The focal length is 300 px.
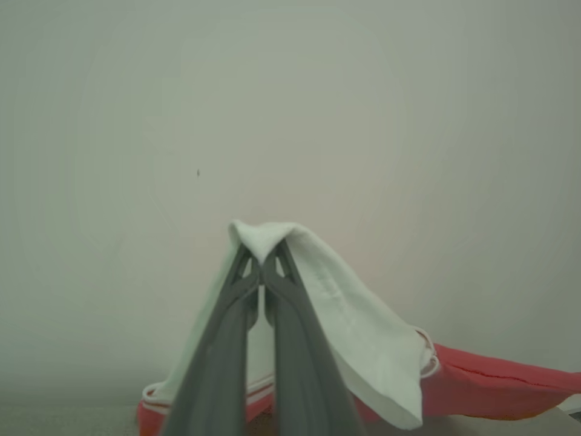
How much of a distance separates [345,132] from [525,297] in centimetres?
63.4

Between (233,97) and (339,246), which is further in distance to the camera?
(339,246)

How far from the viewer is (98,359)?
38.2 centimetres

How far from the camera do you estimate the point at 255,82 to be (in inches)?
15.57

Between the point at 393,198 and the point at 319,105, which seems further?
the point at 393,198

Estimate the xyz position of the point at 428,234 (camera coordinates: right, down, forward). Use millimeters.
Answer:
(251, 32, 570)

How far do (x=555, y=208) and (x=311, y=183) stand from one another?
2.052 ft

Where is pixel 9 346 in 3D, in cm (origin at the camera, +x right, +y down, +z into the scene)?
(-37.4, 17.1, 33.4)

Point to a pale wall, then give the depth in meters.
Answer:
[113,122], 0.338 meters

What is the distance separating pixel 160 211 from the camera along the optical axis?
0.38 m

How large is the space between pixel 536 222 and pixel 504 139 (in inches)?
9.04

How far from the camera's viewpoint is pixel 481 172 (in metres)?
0.59

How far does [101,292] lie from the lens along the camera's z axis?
369 mm

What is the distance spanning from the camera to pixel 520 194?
653 mm

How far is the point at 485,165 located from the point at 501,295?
0.31 metres

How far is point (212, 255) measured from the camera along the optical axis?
0.42 m

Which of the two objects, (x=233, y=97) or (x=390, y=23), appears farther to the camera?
(x=390, y=23)

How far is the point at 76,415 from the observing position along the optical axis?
0.26 meters
